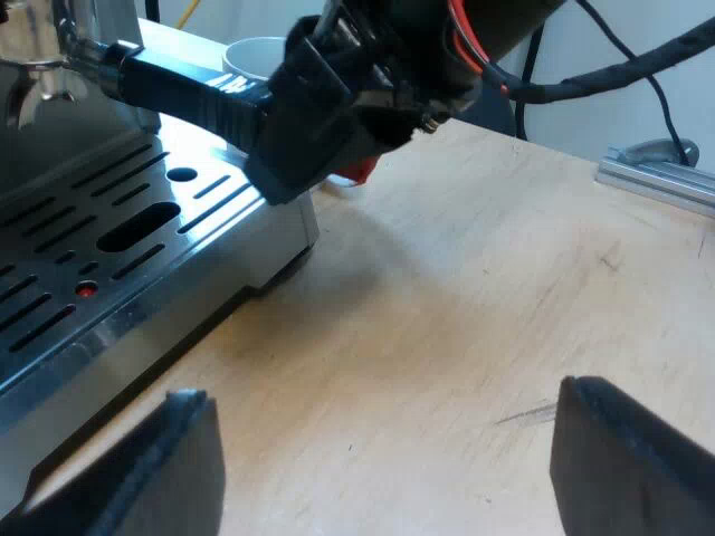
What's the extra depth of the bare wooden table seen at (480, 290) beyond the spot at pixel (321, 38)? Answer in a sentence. The additional distance from the camera to the bare wooden table seen at (480, 290), beyond the spot at pixel (321, 38), is 7.9 in.
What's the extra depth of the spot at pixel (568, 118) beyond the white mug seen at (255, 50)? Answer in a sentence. The additional distance from the camera to the spot at pixel (568, 118), beyond the white mug seen at (255, 50), is 29.4 in.
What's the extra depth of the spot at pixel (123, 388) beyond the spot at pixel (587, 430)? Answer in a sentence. The additional distance from the camera to the spot at pixel (123, 388), beyond the spot at pixel (587, 430), is 8.8 in.
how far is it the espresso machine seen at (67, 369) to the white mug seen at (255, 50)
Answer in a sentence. The espresso machine seen at (67, 369) and the white mug seen at (255, 50) sit about 12.0 in from each other.
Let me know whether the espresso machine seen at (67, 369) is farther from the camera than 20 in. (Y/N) N.
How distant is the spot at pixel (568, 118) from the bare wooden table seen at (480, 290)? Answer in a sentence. Measured in 3D, the distance from the bare wooden table seen at (480, 290) to the spot at pixel (568, 118) is 35.8 in.
